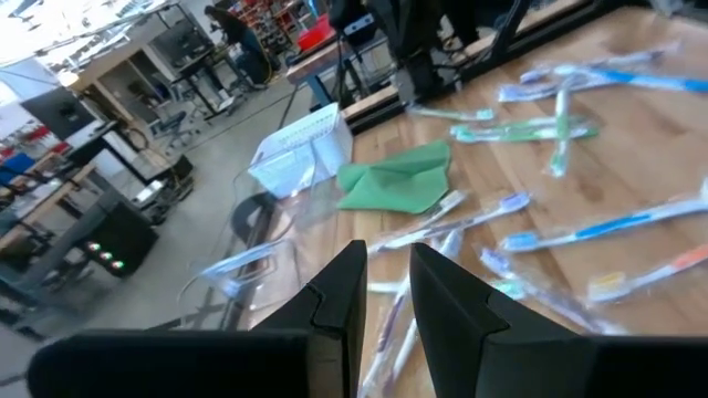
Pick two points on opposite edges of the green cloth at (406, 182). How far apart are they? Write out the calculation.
Actual size: about 18.4 cm
Endpoints: (340, 200), (446, 172)
Size in the image = sqrt((446 - 340)^2 + (200 - 172)^2) = 110 px
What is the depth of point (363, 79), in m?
3.05
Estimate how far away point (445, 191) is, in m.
0.49
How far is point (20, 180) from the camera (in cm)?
334.0
